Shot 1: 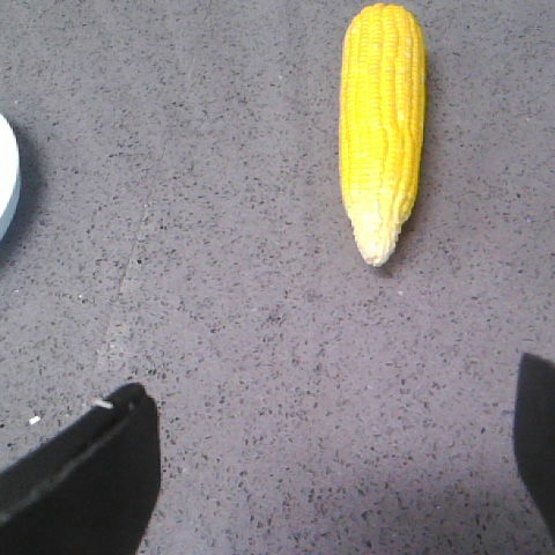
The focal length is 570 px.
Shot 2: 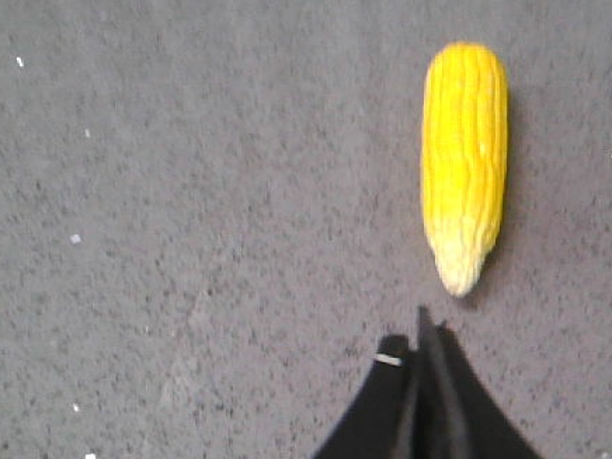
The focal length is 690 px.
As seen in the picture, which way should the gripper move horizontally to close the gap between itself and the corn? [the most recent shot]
right
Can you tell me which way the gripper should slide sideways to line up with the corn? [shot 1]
right
